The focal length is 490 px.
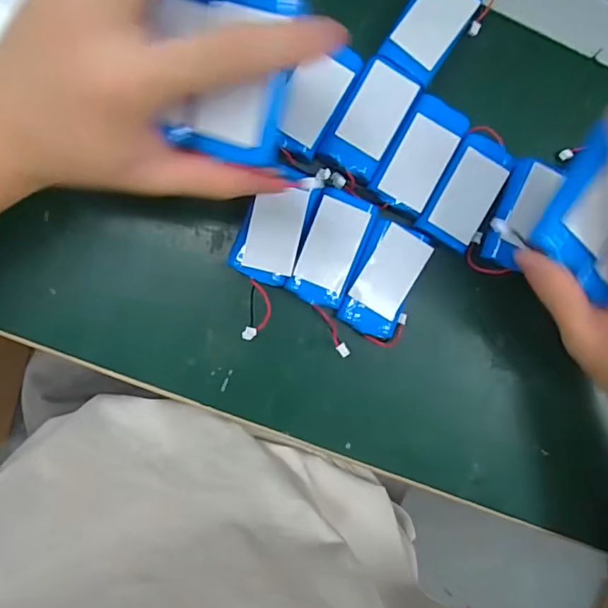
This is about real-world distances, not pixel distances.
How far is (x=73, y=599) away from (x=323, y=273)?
0.672ft

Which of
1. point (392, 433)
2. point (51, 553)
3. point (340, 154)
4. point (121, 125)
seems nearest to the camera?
point (121, 125)

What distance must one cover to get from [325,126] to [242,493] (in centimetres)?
25.3

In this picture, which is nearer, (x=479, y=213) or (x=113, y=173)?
(x=113, y=173)

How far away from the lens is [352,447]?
1.043 feet

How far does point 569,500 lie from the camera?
13.01 inches

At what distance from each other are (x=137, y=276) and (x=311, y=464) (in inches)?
8.81

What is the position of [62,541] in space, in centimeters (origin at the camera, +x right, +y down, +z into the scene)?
(-12.4, 12.2, 25.2)

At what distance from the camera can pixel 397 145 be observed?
0.29 m

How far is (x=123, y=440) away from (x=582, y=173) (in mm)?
315

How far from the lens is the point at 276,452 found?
0.41m

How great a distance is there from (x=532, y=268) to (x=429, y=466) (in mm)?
147

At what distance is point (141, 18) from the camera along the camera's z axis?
0.605 ft

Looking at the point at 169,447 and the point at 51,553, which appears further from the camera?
the point at 169,447

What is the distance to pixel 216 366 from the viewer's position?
30.7 centimetres

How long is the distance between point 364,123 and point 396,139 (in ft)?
0.07

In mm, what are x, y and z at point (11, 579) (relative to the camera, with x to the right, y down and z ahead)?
(-133, 125, 222)

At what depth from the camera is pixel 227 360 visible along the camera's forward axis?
30.7cm

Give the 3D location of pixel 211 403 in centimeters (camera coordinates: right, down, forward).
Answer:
(-5.8, 6.2, 30.8)

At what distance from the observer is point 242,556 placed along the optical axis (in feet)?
0.96

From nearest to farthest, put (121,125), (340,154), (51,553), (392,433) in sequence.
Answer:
(121,125) → (51,553) → (340,154) → (392,433)

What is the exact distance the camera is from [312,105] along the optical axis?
11.21 inches
